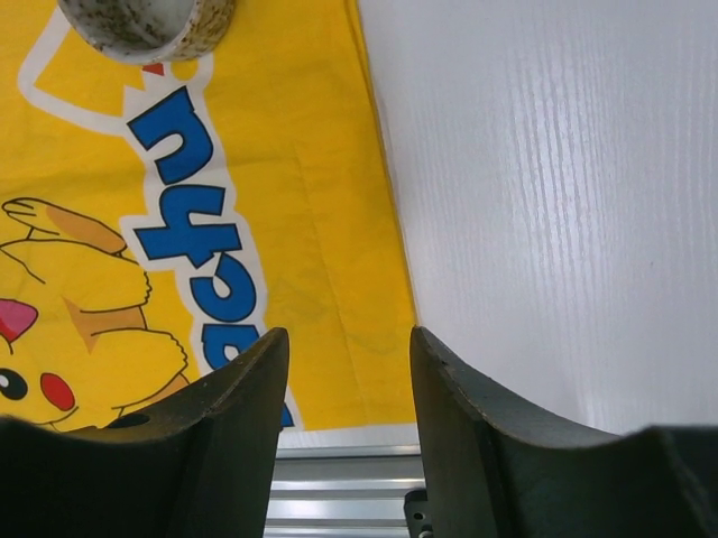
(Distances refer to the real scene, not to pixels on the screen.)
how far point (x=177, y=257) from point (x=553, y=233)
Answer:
8.6 inches
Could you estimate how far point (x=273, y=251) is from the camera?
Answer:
10.2 inches
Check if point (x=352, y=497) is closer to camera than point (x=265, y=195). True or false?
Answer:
False
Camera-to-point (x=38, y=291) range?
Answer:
11.9 inches
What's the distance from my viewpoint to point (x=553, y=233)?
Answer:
9.0 inches
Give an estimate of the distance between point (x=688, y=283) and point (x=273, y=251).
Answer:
8.9 inches
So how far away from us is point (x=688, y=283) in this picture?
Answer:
8.9 inches
